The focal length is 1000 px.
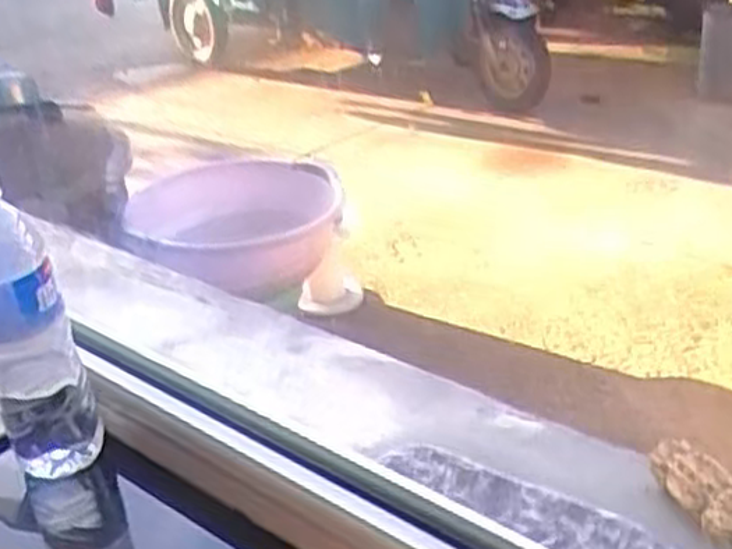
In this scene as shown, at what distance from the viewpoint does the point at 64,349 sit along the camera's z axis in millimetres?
690

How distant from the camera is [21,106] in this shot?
214.9 cm

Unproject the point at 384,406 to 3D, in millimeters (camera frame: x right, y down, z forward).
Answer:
(14, 100, 755)

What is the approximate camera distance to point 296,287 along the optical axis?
1.947 metres

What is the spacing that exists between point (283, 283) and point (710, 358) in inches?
37.85

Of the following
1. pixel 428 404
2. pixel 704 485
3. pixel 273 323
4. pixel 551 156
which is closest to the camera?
pixel 704 485

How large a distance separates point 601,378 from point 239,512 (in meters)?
1.636

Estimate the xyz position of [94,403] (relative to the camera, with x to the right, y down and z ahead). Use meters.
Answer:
(-0.198, 0.094, 0.722)

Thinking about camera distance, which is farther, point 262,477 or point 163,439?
point 163,439

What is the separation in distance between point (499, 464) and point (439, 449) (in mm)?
42

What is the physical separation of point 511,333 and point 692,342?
0.393 m

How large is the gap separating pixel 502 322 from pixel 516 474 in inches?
64.40

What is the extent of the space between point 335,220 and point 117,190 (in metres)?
0.521

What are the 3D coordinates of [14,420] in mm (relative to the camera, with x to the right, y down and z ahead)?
(-247, 102, 696)

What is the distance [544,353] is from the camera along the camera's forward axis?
2.293 meters

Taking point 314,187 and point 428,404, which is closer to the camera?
point 428,404

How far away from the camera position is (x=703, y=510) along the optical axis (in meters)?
0.577

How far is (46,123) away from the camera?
7.195 feet

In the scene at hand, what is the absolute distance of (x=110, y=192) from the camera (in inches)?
87.53

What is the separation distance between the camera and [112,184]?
2284 mm

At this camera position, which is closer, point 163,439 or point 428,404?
point 163,439

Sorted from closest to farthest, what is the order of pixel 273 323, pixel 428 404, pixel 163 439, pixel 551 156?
pixel 163 439 → pixel 428 404 → pixel 273 323 → pixel 551 156

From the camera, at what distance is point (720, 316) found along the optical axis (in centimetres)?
225.5
